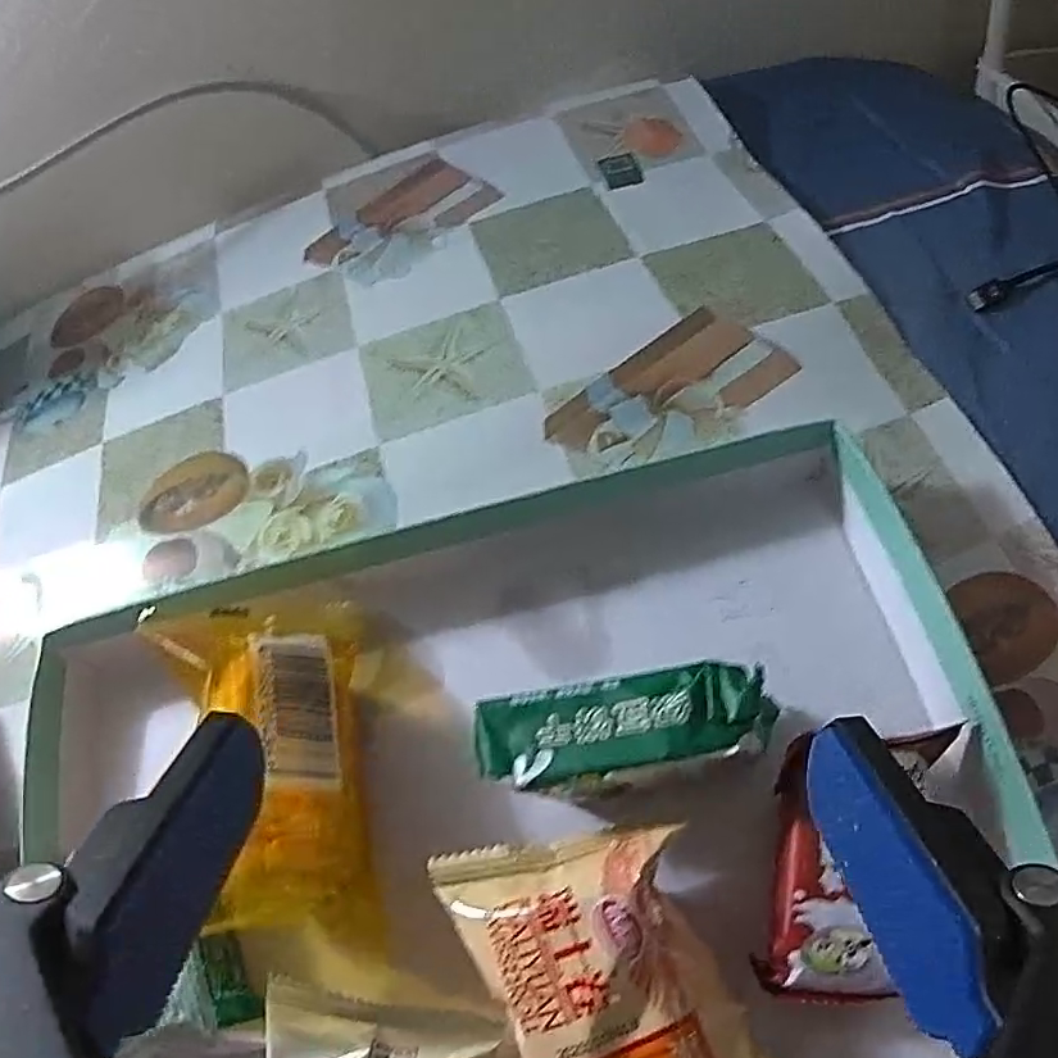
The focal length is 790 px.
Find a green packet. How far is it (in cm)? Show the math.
Position in the image: (618, 730)
Edge pixels: (475, 752), (768, 698)
Size in pixels = √((768 − 475)² + (752 − 698)²) = 298 px
Physical size ≈ 7.4 cm
Distance = focal length × physical size ÷ size in pixels = 790 × 7.4 ÷ 298 = 19.6 cm
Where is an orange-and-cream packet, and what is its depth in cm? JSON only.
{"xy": [631, 999], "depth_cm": 15.4}
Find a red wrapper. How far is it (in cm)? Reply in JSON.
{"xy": [811, 935], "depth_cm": 16.3}
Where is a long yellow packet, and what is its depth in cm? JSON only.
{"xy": [298, 794], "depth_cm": 19.1}
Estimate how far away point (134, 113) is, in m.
0.34
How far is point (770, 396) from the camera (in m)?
0.29
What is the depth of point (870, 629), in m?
0.23
